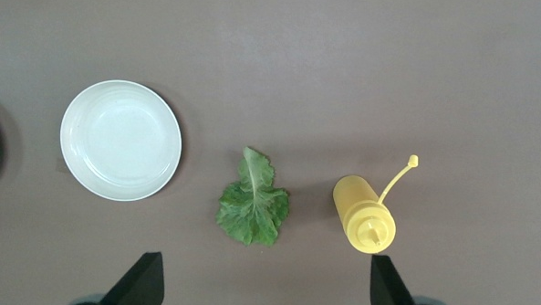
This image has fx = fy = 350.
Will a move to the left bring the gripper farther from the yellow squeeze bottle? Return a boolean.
true

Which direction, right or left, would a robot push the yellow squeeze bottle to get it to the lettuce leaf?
left

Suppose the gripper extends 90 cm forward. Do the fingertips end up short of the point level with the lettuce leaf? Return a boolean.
false

